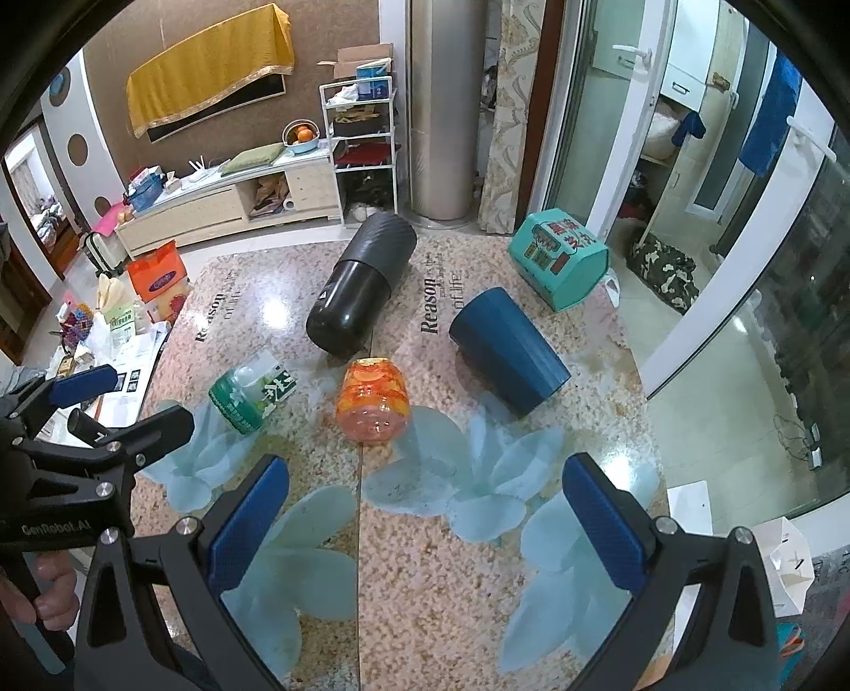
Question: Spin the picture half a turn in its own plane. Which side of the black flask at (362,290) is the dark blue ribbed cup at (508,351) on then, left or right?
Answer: Left.

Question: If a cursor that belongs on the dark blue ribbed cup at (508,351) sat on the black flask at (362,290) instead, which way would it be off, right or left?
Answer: Left.

